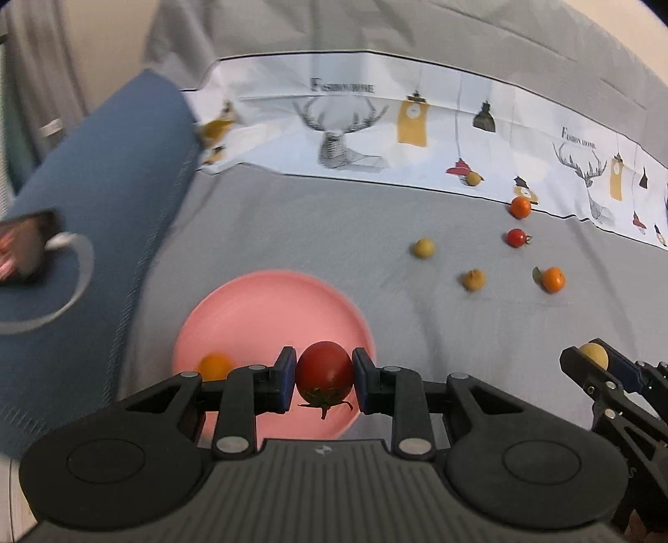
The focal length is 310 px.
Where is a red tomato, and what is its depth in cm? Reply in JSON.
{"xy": [323, 372], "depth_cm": 13.2}
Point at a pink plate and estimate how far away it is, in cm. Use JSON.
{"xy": [258, 313], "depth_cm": 33.5}
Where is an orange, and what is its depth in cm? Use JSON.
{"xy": [520, 206], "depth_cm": 45.0}
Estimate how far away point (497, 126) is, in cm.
54.7
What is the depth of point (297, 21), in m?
0.419
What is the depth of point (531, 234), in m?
0.451
